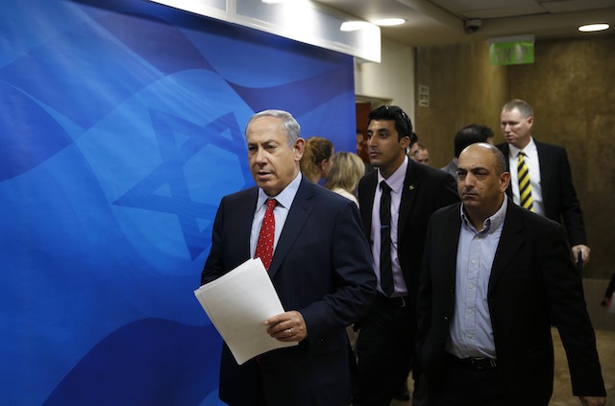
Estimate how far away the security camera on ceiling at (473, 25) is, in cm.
758.2
